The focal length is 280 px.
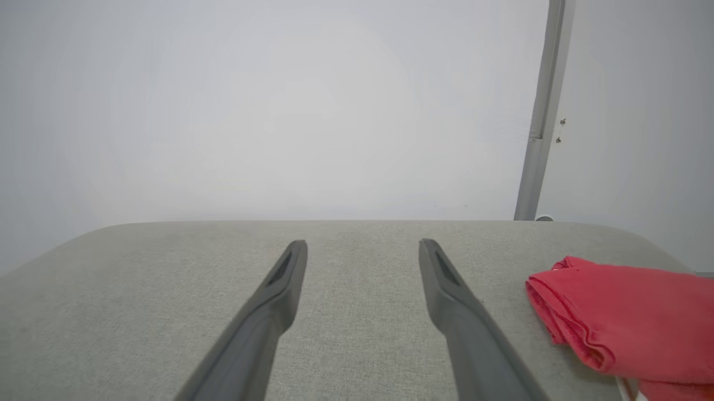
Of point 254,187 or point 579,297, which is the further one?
point 254,187

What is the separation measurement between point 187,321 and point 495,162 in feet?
1.950

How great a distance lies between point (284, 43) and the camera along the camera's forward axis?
49.3cm

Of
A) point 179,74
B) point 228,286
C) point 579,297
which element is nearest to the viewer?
point 579,297

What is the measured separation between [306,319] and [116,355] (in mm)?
195

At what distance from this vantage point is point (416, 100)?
1.748ft

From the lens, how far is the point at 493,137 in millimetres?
557

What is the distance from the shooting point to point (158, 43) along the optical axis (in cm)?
49.1

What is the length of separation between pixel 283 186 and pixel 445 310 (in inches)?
22.72

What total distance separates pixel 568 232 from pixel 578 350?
237 mm

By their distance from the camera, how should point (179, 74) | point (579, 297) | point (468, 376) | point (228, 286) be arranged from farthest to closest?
point (179, 74), point (228, 286), point (579, 297), point (468, 376)

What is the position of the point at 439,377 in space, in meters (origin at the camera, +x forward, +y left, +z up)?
(0.211, -0.065, -0.139)

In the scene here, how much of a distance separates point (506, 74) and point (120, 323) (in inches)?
27.49

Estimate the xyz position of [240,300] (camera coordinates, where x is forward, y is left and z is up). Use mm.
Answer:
(314, 133, -116)

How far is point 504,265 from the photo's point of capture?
31.9cm

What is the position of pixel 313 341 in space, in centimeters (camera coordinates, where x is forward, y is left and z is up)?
(25.4, 4.0, -13.3)

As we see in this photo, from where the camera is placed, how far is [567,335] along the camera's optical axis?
0.199 m

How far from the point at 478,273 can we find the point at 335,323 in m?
0.169

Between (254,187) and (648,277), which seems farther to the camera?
(254,187)

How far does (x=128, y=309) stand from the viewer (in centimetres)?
31.9

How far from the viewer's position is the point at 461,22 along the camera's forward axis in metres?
0.469

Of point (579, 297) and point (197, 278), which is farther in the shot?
point (197, 278)

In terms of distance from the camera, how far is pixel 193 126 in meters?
0.563
